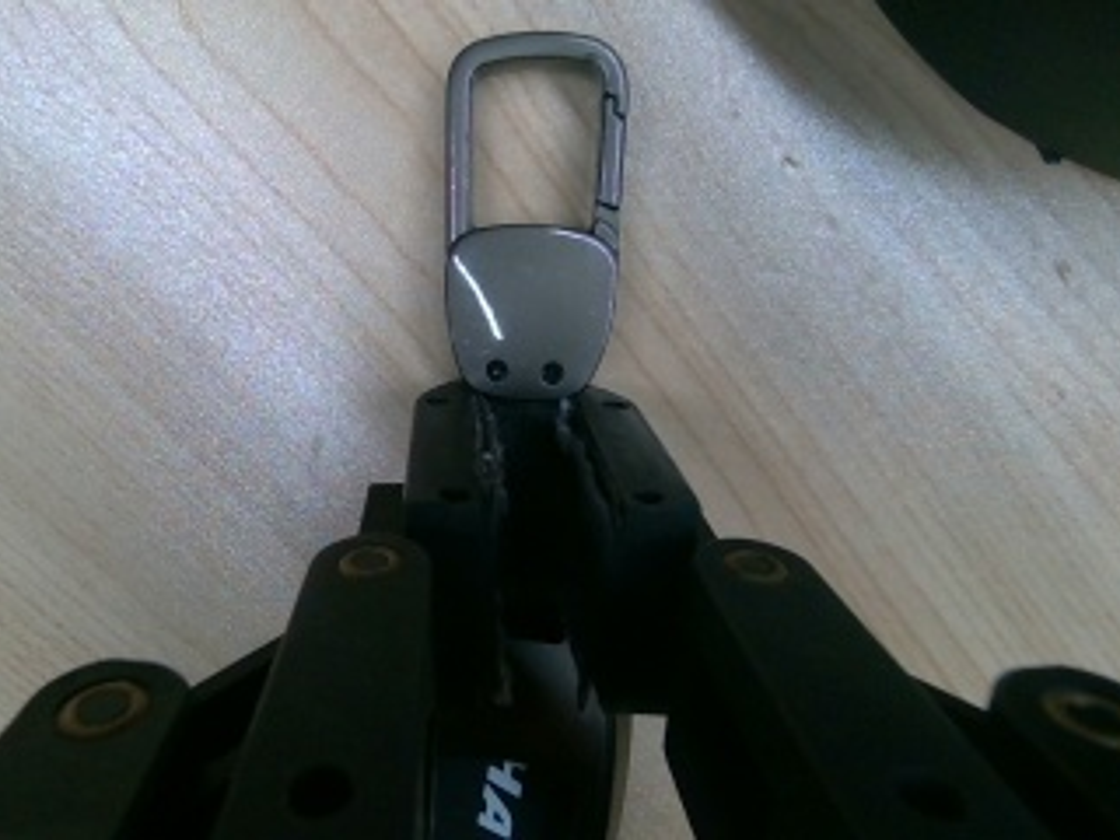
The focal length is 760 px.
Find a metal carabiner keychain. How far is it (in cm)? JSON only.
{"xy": [533, 271], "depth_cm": 8.1}
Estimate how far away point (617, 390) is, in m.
0.102
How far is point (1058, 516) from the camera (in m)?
0.111
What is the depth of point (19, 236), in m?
0.100
